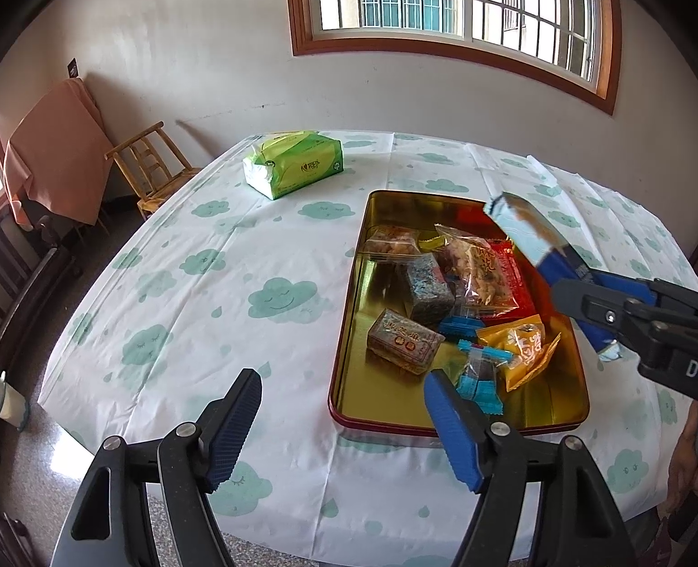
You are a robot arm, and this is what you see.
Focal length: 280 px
(1) Could you figure out which of the spot at pixel (302, 92) and the grey block at pixel (428, 290) is farther away?
Solution: spot at pixel (302, 92)
(2) Tell me if the chair at pixel (151, 168) is nearer to the camera than 540 mm. Yes or no?
Solution: no
(3) what is distance of the tin at pixel (344, 338) to the camera
In millimetres, please. Number only.
Solution: 176
(4) Tell me how far into the scene the orange pouch at pixel (523, 349) sits, measured from the camera. In millimetres, please. Number only.
Solution: 175
(5) Please tell me the depth of the spot at pixel (394, 449) as seen from the camera. In millimetres, please. Number only.
Solution: 162
(6) how far away is the brown box at pixel (405, 341) from the tin at pixel (344, 338)
In millimetres, please. Number only.
Solution: 46
(7) Measure how far the grey block at pixel (428, 290) and the chair at pixel (151, 168) are from each other. In millimetres, please. Number only.
Solution: 1628
